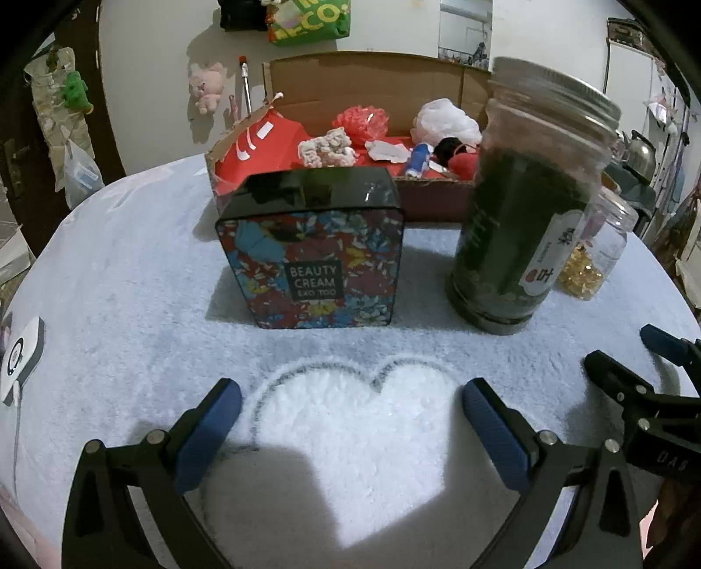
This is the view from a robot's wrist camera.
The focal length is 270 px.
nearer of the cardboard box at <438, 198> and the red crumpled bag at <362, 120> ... The cardboard box
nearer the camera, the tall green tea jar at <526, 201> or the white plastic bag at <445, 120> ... The tall green tea jar
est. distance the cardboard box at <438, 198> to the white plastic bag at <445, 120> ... 205 mm
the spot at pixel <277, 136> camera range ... 265 mm
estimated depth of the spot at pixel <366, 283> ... 110 mm
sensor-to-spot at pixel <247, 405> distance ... 104 mm
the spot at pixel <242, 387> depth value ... 109 mm
